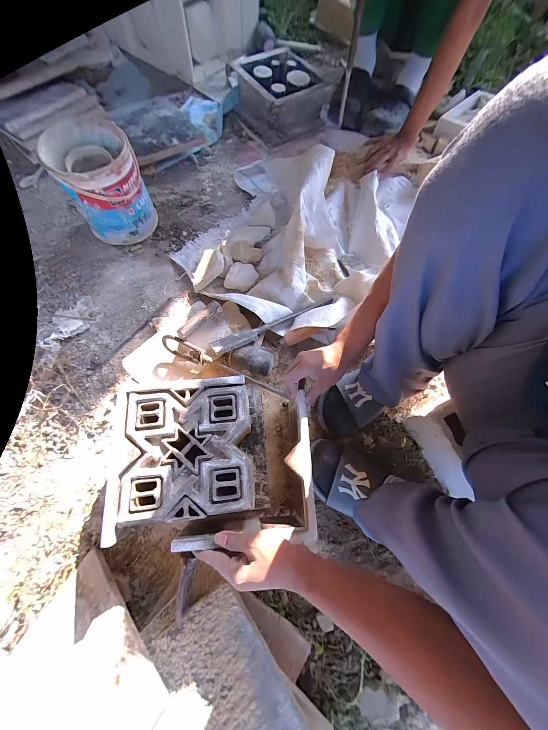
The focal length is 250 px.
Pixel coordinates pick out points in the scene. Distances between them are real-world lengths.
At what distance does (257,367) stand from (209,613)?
0.404 m

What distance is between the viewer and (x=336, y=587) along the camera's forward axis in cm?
28.7

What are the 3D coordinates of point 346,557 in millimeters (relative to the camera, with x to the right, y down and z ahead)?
(139, 370, 471)

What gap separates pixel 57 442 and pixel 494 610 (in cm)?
67.2

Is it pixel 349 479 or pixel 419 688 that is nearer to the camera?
pixel 419 688

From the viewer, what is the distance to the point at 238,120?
802 mm

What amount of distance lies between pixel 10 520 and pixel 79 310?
44.4 cm

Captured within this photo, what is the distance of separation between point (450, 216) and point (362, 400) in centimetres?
37.4

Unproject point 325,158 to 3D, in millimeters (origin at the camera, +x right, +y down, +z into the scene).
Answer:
(120, -485, 575)

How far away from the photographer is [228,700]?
0.340 metres

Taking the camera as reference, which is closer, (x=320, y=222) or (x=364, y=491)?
(x=364, y=491)

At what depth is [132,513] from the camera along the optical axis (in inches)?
14.02

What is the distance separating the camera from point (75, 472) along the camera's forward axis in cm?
48.5

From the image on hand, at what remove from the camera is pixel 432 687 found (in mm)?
210

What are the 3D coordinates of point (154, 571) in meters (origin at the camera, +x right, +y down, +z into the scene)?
(-0.213, 0.370, 0.440)

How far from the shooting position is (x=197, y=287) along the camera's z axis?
0.629m

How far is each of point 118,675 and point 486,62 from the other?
79.78 inches

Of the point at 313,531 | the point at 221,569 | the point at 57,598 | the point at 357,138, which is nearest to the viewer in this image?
the point at 221,569

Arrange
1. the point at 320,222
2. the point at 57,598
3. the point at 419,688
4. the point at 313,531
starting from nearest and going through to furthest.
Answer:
the point at 419,688 → the point at 313,531 → the point at 57,598 → the point at 320,222

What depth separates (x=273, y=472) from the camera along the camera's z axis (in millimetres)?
501

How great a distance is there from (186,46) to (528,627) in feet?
4.126

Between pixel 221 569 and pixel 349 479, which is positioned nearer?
pixel 221 569

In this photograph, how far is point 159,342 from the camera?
1.810 ft
